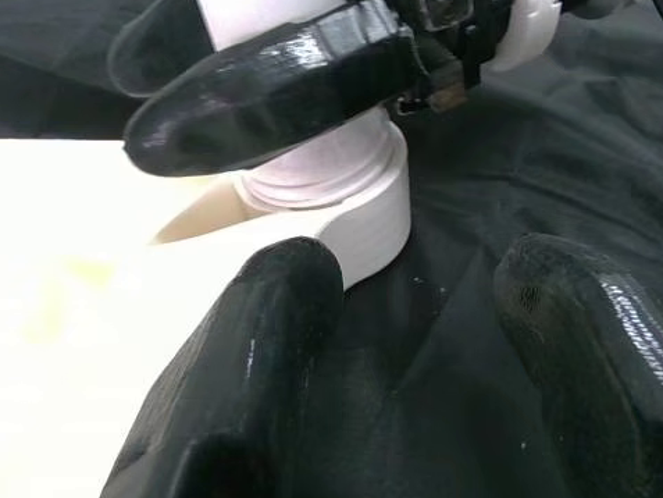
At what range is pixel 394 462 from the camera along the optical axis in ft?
0.393

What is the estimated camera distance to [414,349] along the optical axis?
0.136 meters

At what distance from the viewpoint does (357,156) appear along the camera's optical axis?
0.419 ft

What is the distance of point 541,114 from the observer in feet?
0.617

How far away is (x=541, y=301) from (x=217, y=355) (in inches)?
1.74

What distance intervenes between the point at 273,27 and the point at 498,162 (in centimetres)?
10.1

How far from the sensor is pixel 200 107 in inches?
3.59

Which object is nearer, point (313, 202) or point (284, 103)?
point (284, 103)

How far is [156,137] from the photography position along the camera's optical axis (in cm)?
9.4

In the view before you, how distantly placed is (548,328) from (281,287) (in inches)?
1.43

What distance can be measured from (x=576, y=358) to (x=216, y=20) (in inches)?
3.33

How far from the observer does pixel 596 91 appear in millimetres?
195

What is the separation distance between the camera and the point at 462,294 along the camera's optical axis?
146 millimetres

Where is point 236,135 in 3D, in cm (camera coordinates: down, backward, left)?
(-1.9, -9.4, 1.5)

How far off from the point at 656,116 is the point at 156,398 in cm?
18.7

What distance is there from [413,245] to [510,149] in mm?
51

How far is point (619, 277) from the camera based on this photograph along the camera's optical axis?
0.067m

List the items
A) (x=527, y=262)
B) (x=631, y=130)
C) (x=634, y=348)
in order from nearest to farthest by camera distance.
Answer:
1. (x=634, y=348)
2. (x=527, y=262)
3. (x=631, y=130)

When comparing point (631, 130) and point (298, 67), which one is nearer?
point (298, 67)

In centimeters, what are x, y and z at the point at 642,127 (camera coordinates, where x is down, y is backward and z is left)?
(-4.1, -18.1, -10.4)

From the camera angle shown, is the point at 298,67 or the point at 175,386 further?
the point at 298,67

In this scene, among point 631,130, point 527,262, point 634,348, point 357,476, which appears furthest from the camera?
point 631,130

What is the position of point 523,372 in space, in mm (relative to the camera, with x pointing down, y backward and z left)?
(28, -127, -44)
